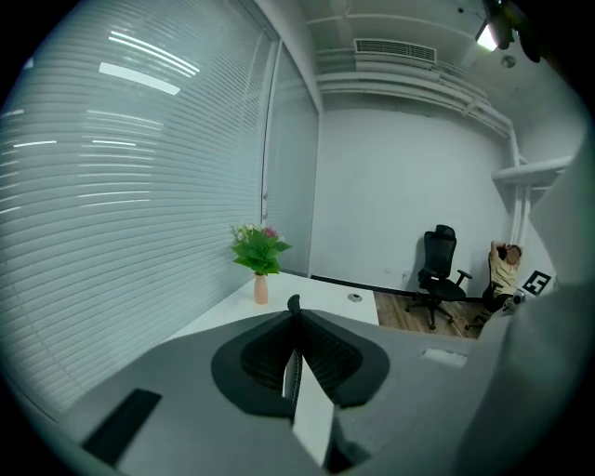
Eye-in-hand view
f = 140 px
Q: How far is the point at (x=403, y=302) away from the point at (x=216, y=231)? Report lengths in feet. Say it as you would aloud.
A: Eight feet
Q: Estimate the true distance between the point at (x=268, y=218) and the point at (x=300, y=268). Report lengths in feet. Say it as you would aloud.
A: Three feet
Q: between the point at (x=244, y=199) and the point at (x=403, y=302) which is further from camera
A: The point at (x=403, y=302)
